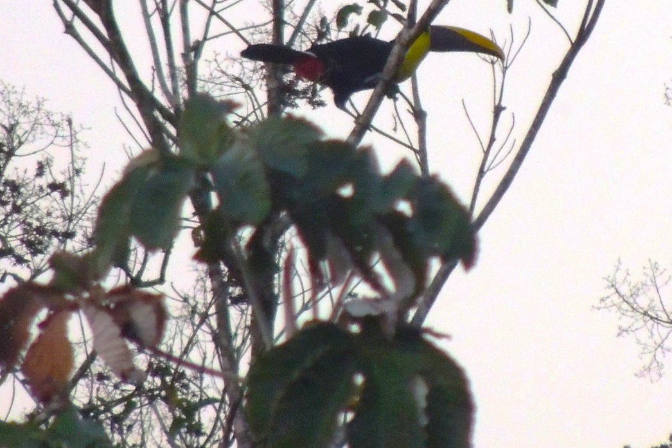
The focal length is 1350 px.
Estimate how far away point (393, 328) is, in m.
1.749
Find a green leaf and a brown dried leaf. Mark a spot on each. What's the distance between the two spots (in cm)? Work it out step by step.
Green leaf: at (115, 223), depth ≈ 169.7 cm
Brown dried leaf: at (49, 358), depth ≈ 173.7 cm
Offset in the image plane ≈ 19.9 cm
Depth offset = 173.7 - 169.7 = 4.0 cm
Total distance = sqrt(offset in the image plane^2 + depth offset^2) = sqrt(19.9^2 + 4.0^2) = 20.3 cm
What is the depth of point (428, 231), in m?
1.779
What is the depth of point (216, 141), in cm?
176.3
